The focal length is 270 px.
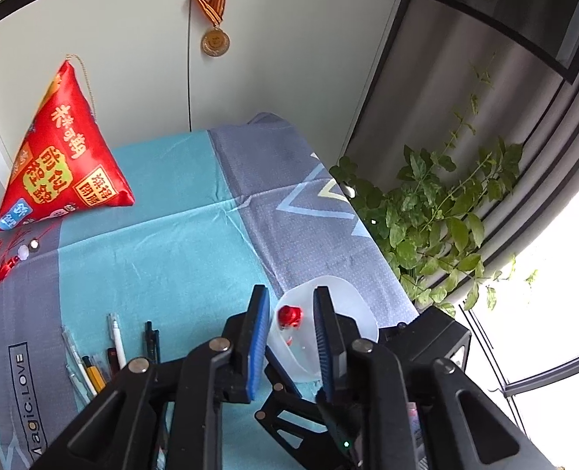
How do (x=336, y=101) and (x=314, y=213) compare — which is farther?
(x=336, y=101)

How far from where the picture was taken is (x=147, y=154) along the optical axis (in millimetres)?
364

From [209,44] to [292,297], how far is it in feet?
1.755

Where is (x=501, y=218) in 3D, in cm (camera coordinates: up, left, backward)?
(3.6, -52.0, -50.5)

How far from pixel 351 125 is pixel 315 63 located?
0.297 m

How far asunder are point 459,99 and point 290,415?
73.0 cm

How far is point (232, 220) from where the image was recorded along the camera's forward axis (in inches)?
12.65

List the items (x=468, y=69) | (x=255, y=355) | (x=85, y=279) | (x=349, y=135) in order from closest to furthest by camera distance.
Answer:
(x=255, y=355) → (x=85, y=279) → (x=468, y=69) → (x=349, y=135)

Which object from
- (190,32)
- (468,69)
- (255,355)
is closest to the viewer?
(255,355)

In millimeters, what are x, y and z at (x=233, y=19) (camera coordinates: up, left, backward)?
(447, 119, -414)

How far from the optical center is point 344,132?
2.789 feet

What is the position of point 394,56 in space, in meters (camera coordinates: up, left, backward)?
(0.542, -0.316, -0.634)

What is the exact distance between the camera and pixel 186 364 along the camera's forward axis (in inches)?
2.68

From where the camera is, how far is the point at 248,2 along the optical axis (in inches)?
15.42

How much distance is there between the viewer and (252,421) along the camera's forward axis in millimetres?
198

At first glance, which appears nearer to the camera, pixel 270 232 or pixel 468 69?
pixel 270 232

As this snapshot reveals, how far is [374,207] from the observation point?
0.634 metres

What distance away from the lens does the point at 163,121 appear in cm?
55.1

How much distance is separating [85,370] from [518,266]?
86.0 centimetres

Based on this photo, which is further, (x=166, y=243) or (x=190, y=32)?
(x=190, y=32)

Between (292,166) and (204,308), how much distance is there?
0.245m

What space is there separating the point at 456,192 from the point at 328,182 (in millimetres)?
364

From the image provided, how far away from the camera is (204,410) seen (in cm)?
5.1
